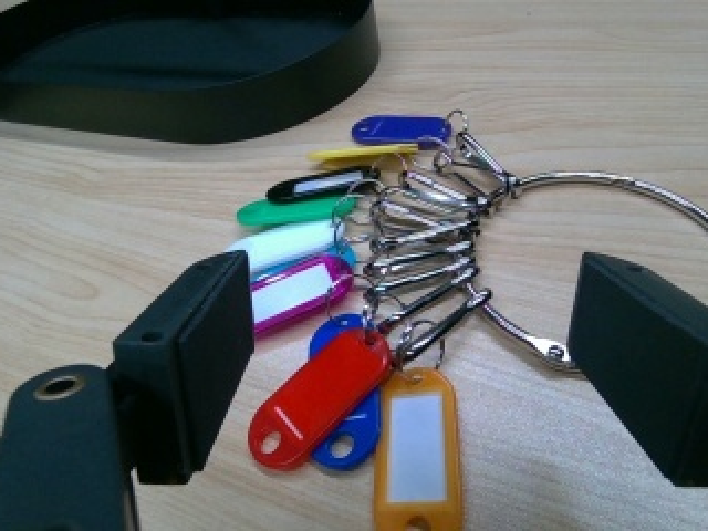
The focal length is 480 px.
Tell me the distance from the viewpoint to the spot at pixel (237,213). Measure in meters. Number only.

0.195

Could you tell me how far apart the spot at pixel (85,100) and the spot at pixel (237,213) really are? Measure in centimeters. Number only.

12.7

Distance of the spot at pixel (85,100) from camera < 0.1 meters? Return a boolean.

False

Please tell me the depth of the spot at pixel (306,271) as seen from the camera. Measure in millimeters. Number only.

164

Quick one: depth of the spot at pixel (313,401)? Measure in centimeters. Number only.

13.2

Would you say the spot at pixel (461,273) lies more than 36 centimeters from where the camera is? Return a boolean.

False

